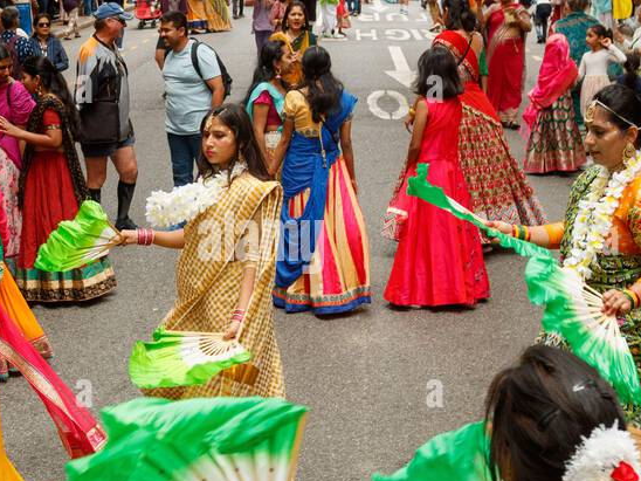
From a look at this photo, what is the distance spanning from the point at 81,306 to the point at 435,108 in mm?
2766

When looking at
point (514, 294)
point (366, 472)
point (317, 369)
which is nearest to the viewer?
point (366, 472)

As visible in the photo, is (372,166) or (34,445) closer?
(34,445)

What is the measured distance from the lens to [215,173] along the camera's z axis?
5370 mm

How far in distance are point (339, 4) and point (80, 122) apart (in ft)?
67.9

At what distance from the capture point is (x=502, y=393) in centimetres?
215

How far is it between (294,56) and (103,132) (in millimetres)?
1546

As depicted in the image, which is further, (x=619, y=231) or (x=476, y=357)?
(x=476, y=357)

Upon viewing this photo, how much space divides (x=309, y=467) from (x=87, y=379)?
1.90 m

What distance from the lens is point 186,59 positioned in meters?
9.67

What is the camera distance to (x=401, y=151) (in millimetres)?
14449

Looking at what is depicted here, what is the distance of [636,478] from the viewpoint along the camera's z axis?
6.74 feet

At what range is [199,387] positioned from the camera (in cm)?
503

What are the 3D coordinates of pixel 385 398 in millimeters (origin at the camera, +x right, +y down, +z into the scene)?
(341, 832, 6845)

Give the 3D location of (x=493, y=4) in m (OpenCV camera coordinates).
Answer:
(1.81, -2.49, 13.95)

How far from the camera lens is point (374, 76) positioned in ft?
70.5

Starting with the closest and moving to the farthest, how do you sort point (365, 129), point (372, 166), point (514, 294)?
point (514, 294), point (372, 166), point (365, 129)

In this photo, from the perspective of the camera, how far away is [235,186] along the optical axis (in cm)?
531

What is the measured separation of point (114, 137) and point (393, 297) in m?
2.52

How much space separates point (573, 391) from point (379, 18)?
3469 centimetres

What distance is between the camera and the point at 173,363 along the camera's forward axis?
4.39 metres

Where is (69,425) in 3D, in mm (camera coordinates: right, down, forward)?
(-916, 674, 4692)
